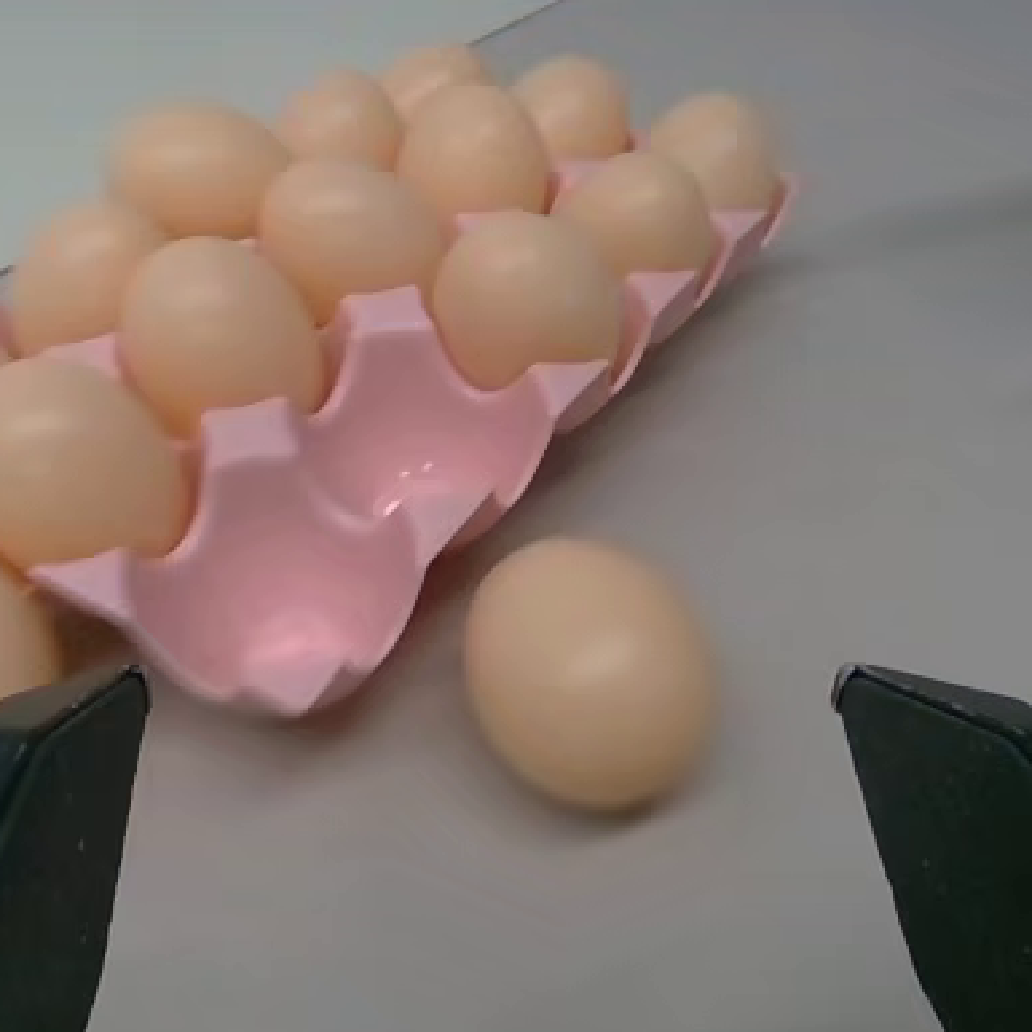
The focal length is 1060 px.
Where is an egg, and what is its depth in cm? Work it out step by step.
Position in the image: (588, 655)
Endpoints: (525, 547), (650, 799)
Size in the image = sqrt((650 - 525)^2 + (799 - 547)^2) = 281 px
Actual size ≈ 4.6 cm
Depth = focal length * actual size / size in the image = 1060 * 4.6 / 281 = 17.4 cm
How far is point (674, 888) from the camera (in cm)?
16.2
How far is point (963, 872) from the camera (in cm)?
8.3
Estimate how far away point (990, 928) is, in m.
0.079
